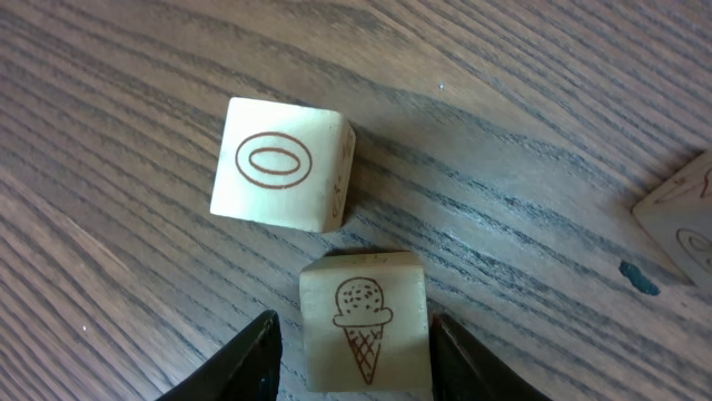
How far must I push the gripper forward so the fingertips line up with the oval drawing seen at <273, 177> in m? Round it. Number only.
0.01
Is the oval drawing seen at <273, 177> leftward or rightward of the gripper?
left
